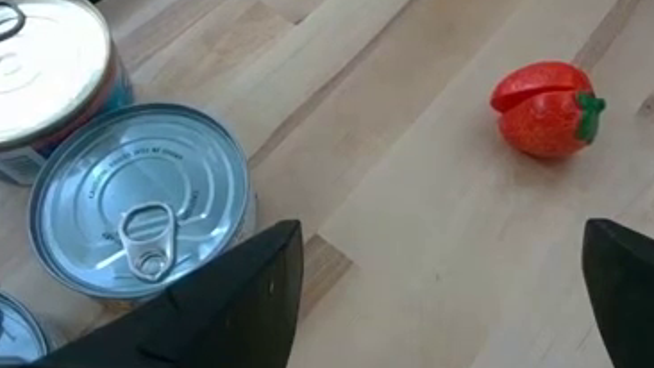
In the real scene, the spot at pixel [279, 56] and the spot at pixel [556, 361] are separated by 7.9 inches, point to point.
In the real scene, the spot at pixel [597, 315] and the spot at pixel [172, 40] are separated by 10.8 inches, point to point.
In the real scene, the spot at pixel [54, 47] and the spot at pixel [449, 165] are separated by 7.4 inches, point to point.
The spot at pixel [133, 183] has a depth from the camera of 9.7 inches.
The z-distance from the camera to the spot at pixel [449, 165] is 10.9 inches.
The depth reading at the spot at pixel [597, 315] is 3.8 inches.
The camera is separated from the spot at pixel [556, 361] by 9.3 inches.
